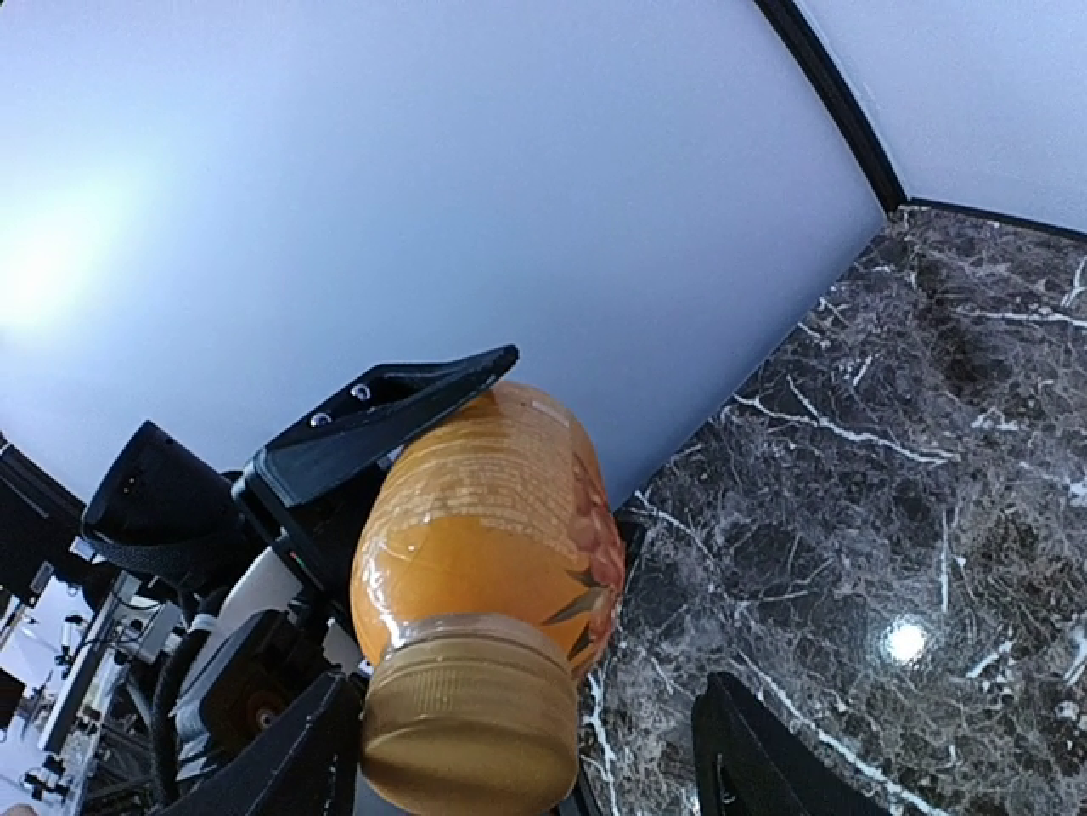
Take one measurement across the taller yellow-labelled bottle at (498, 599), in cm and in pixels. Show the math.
Actual size ≈ 5.9 cm
Edges: (352, 599), (619, 599)
Size in pixels = 619 − 352 = 267 px
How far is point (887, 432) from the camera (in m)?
0.459
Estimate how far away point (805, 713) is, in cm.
36.0
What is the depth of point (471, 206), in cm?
55.8
